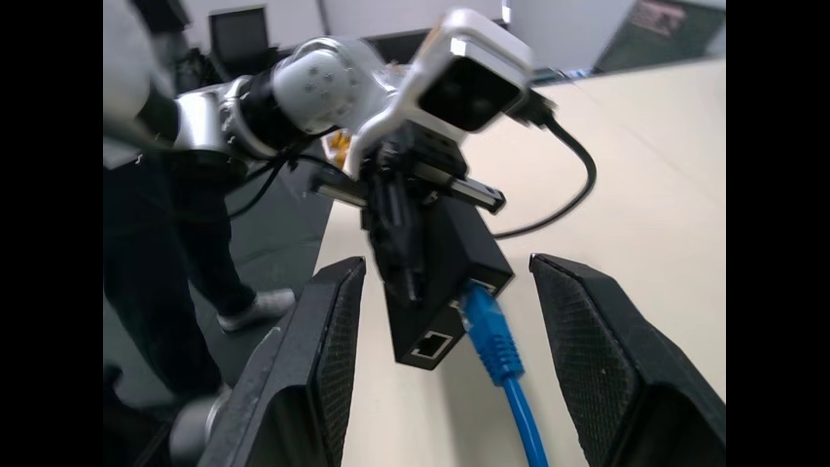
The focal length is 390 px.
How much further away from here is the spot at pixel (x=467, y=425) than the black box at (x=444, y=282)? The spot at pixel (x=467, y=425) is 83 mm farther back.
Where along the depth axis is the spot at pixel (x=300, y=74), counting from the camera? Estimated at 254 mm.
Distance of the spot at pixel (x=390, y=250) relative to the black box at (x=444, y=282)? About 29 mm apart.
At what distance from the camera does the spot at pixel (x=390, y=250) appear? The camera is 159 mm from the spot at pixel (x=390, y=250).
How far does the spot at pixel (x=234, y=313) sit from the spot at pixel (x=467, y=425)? About 959 mm.
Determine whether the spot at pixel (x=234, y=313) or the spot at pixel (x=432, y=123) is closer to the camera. Closer: the spot at pixel (x=432, y=123)
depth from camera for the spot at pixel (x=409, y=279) Close to 152 mm.
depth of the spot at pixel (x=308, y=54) 254 mm from the camera.
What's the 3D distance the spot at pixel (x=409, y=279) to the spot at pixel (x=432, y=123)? The distance is about 86 mm.
